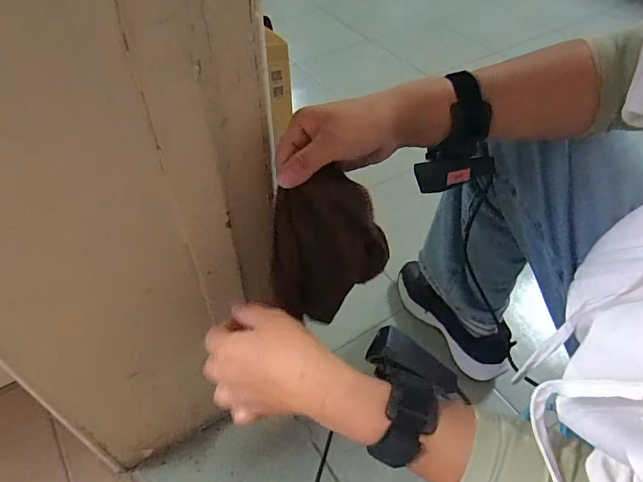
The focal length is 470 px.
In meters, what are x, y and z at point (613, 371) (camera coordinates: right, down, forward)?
(0.168, 0.075, 0.268)

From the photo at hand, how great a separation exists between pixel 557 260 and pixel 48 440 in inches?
28.91

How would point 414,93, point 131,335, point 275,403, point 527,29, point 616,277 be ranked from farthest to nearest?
point 527,29 > point 131,335 > point 414,93 > point 275,403 > point 616,277

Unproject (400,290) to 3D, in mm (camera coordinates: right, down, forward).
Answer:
(154, 97, 912)

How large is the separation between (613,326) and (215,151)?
31.4cm

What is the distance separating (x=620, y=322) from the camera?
27.3 centimetres

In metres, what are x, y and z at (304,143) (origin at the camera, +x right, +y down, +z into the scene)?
(-0.013, -0.079, 0.377)

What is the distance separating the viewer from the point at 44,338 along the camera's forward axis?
41.7 centimetres

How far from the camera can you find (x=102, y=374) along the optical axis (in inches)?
19.49

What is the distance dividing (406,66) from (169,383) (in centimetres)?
144.9

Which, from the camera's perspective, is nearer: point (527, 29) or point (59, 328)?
point (59, 328)

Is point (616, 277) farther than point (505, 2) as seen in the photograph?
No

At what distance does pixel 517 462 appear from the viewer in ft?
1.010

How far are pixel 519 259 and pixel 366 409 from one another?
0.393 meters

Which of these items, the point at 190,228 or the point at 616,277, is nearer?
the point at 616,277

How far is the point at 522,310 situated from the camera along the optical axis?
34.14 inches

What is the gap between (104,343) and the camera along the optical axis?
1.527 feet

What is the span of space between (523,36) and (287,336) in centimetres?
179.2

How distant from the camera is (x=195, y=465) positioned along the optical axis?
685 mm

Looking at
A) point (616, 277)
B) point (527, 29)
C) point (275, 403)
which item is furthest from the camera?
point (527, 29)

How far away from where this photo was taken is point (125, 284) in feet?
1.416

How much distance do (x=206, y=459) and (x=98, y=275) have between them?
411 millimetres

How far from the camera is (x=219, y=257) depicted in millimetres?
472
